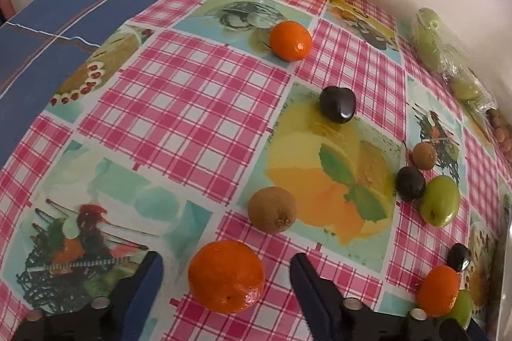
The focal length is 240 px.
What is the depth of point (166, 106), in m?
0.162
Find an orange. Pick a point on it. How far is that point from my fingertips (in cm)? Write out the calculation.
Where the fingertips would meet: pixel (223, 254), depth ≈ 13.1 cm
Orange: pixel (225, 274), depth ≈ 10.6 cm
Forward = object depth − fingertip depth = 10.6 − 13.1 = -2.5 cm
Right of the fingertips ≈ 0.1 cm
Down from the fingertips ≈ 0.3 cm
Distance = √(forward² + right² + down²) = √((-2.5)² + 0.1² + 0.3²) = 2.5 cm
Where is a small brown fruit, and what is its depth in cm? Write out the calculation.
Pixel: (271, 206)
Opposite edges: (247, 210), (296, 210)
Size in the image = 296 − 247 = 49 px
Physical size ≈ 2.6 cm
Distance = focal length × physical size / size in the image = 240 × 2.6 / 49 = 12.7 cm
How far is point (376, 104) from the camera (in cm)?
18.7
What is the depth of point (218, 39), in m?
0.189
